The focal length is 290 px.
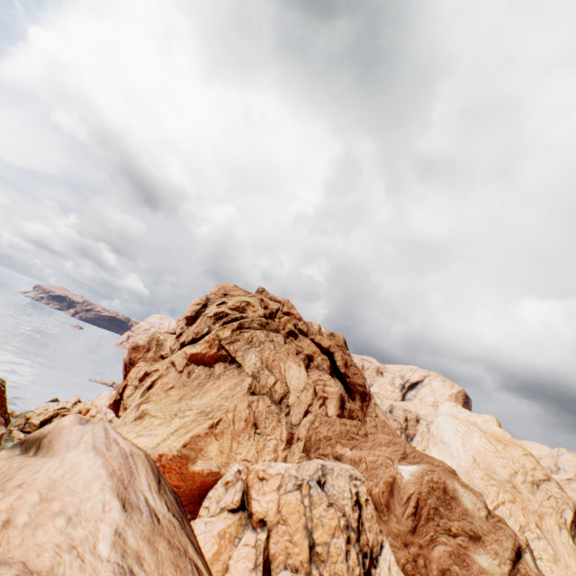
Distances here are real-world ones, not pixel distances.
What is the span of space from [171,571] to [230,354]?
1343 inches

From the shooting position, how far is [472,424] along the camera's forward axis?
34.6 m

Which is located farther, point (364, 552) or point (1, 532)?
point (364, 552)

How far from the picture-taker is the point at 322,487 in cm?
2259

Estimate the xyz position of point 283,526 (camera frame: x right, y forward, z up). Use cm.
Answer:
(-29, 2056, -1706)

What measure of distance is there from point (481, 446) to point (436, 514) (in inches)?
532

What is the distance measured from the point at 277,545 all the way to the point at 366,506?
7.22 m

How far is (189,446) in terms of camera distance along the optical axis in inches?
1024

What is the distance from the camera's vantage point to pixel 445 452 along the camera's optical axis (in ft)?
104

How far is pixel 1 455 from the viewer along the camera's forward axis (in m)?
2.43

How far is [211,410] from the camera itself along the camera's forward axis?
95.6ft

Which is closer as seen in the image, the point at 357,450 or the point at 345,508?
the point at 345,508

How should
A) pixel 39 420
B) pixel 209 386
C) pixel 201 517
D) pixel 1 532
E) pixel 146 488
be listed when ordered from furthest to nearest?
1. pixel 39 420
2. pixel 209 386
3. pixel 201 517
4. pixel 146 488
5. pixel 1 532

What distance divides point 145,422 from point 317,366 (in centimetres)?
2237

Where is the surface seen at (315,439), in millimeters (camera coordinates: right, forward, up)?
(2940, 30844, -16241)

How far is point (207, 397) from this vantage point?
30.7m

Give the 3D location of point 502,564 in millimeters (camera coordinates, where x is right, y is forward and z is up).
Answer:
(14359, 19266, -18513)

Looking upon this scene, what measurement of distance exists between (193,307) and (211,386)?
1126cm

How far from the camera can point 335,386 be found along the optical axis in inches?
1531

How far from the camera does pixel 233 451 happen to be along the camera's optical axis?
27344mm

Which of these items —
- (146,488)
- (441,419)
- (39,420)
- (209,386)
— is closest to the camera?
(146,488)

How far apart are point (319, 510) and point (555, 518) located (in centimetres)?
2099
